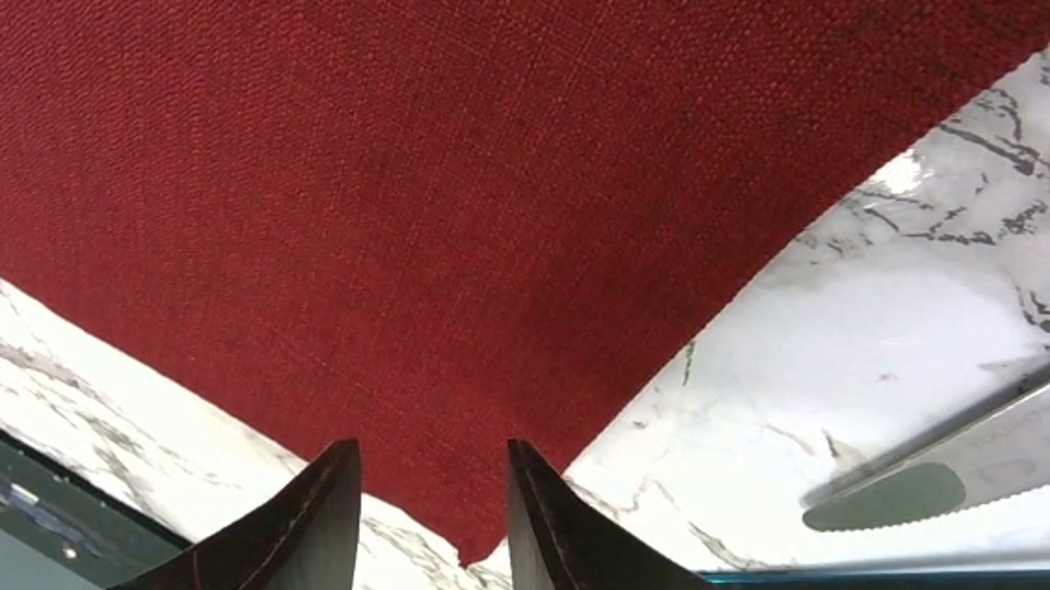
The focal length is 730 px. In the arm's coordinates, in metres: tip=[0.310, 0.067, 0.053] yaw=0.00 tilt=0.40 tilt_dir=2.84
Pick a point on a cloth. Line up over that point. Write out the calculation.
Cloth: at (408, 181)
Spot straight below the gripper: (494, 342)
Offset right in the image ≈ -0.019 m
Offset up in the image ≈ 0.039 m
Image right, in the arm's axes = (cos(yaw), sin(yaw)) = (cos(0.00), sin(0.00)) = (1.000, 0.000)
Image up, in the arm's axes = (-sin(yaw), cos(yaw)) = (0.000, 1.000)
Move = offset right * image right + offset up * image up = -0.019 * (1.000, 0.000) + 0.039 * (0.000, 1.000) = (-0.019, 0.039) m
New position = tip + move = (0.310, 0.067) + (-0.019, 0.039) = (0.291, 0.106) m
Distance to move = sqrt((-0.019)^2 + 0.039^2) = 0.043 m
Lined up to begin with (within 0.02 m)? 0.043 >= 0.02, so no
